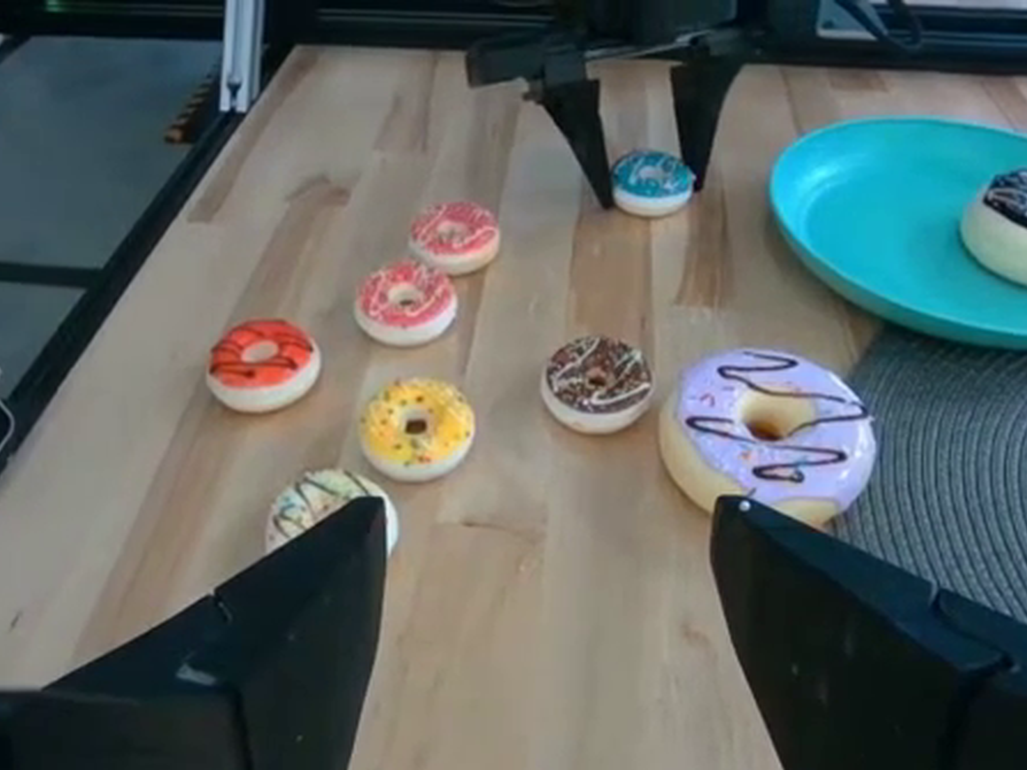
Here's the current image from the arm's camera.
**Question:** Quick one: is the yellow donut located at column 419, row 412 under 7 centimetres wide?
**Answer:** yes

